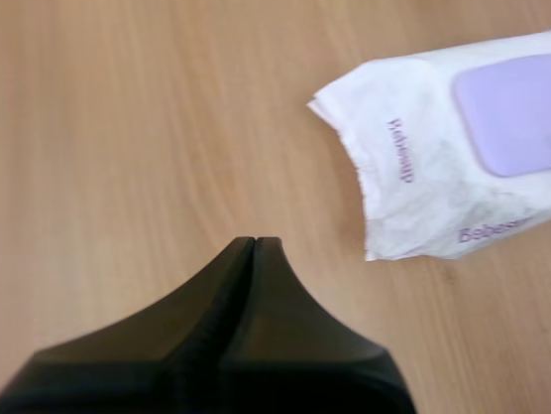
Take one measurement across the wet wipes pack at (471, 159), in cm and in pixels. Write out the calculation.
Real span ~ 12.1 cm
Endpoints: (452, 48), (487, 244)
Span in the image = sqrt((487 - 452)**2 + (244 - 48)**2) = 199 px
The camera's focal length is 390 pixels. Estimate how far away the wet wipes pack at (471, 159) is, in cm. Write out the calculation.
Depth = focal length * real span / span in the image = 390 * 12.1 / 199 = 23.7 cm
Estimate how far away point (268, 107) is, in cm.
27.6
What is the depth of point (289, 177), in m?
0.27
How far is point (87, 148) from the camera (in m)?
0.25
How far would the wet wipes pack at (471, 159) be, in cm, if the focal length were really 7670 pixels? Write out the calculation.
Depth = focal length * real span / span in the image = 7670 * 12.1 / 199 = 466.4 cm
